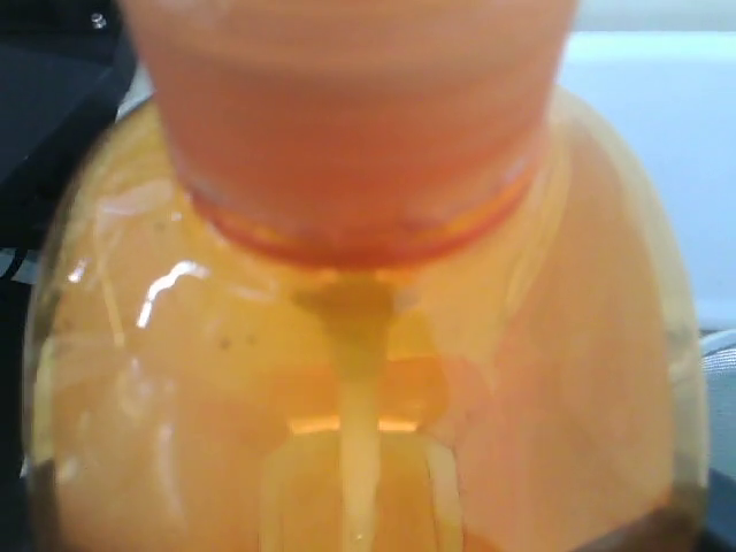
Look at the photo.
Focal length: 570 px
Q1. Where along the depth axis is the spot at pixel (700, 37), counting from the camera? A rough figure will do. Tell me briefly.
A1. Maybe 39 cm.

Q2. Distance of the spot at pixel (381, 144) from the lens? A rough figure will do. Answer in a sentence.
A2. I'd say 34 cm.

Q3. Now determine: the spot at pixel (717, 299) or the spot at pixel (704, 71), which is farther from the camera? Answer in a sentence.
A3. The spot at pixel (704, 71) is the farther one.

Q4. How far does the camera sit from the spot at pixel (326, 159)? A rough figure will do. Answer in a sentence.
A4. Its depth is about 34 cm.

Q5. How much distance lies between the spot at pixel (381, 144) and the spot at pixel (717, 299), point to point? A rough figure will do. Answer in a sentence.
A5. That's roughly 20 cm.

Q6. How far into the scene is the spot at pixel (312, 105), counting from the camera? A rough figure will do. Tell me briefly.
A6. Looks like 34 cm.

